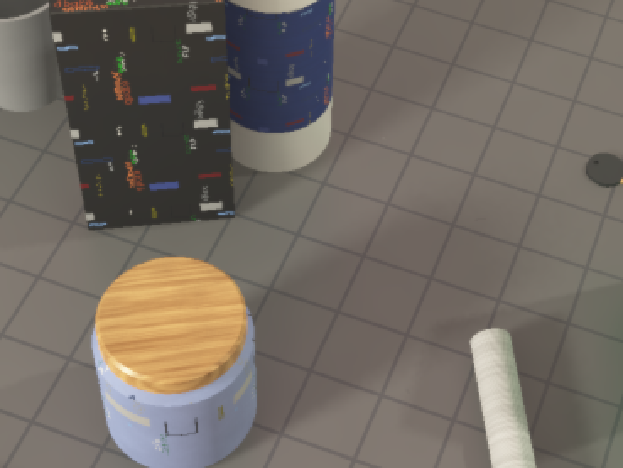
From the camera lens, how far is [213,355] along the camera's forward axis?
757mm

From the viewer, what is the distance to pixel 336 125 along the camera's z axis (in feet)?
3.23

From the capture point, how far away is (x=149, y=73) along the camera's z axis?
816 mm

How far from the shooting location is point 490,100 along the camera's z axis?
1.00 meters

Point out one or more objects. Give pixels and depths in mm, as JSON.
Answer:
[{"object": "box", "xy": [146, 90], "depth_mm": 827}]
